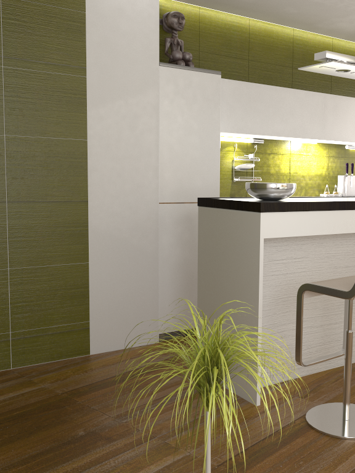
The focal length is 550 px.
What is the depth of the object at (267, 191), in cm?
337.6
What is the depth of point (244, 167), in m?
4.915
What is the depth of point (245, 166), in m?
4.916
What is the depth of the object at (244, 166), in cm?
494.2
